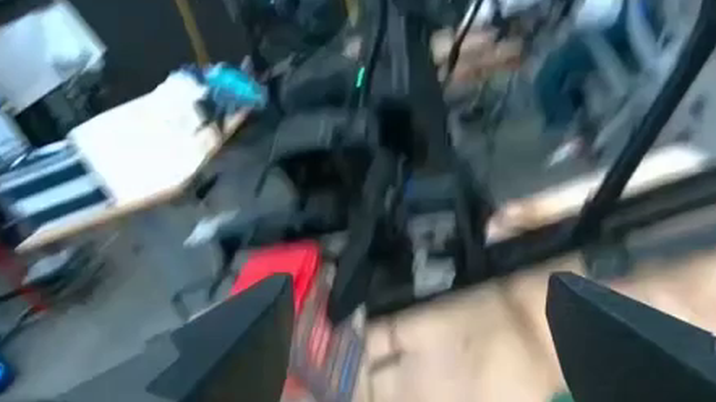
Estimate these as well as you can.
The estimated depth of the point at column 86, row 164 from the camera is 237 cm.
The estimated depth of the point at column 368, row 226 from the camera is 34 cm.
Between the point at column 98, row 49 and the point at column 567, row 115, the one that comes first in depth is the point at column 567, row 115.
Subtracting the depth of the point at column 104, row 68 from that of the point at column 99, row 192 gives -212 cm.
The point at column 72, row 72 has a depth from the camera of 459 cm.
